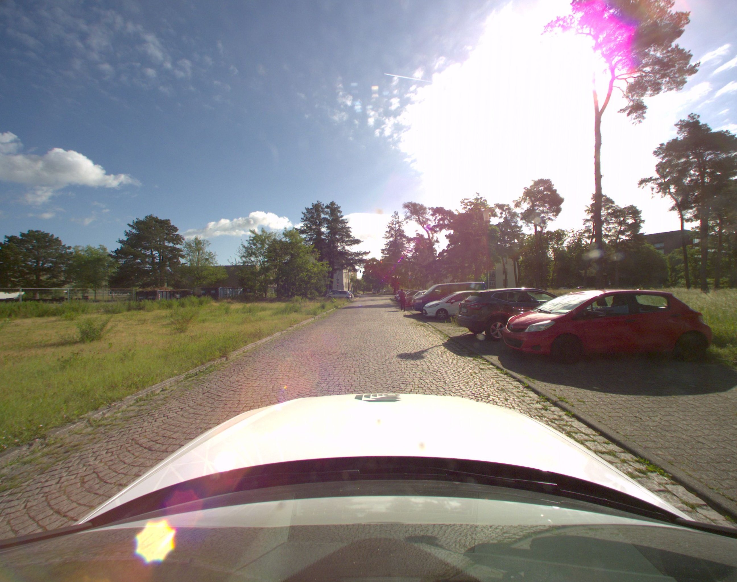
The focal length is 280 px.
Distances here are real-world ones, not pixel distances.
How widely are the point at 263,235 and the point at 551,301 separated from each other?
1435 inches

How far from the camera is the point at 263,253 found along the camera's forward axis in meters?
37.5

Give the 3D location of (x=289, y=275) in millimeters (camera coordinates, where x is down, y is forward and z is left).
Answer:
(-1766, 36450, 11062)

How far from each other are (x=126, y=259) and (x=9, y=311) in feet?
168

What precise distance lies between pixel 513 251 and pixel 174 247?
83.0 metres

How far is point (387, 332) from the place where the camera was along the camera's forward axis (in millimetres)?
9637

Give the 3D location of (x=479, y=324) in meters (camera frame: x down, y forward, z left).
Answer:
(1.04, 8.40, -3.23)

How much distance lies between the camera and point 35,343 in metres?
8.36

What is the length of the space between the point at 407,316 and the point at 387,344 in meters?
9.49

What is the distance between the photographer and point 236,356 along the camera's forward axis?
268 inches

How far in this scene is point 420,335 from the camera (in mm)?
9262

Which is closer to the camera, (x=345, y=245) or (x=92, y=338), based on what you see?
(x=92, y=338)

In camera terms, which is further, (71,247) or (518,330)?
(71,247)

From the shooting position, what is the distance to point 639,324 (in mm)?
5693

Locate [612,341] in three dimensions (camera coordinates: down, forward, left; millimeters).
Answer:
(1067, 5698, -4944)

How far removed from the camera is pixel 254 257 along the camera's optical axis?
37777 millimetres

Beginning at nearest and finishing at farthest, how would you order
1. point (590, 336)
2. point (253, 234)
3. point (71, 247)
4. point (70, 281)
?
point (590, 336) → point (253, 234) → point (70, 281) → point (71, 247)

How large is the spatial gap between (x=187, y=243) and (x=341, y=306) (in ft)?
179

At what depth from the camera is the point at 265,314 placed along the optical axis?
1607 cm

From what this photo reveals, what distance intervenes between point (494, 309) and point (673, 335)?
145 inches

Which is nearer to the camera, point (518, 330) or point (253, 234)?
point (518, 330)

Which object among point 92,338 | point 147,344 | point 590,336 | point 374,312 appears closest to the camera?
point 590,336

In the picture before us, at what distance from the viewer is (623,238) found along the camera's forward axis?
53.5 meters
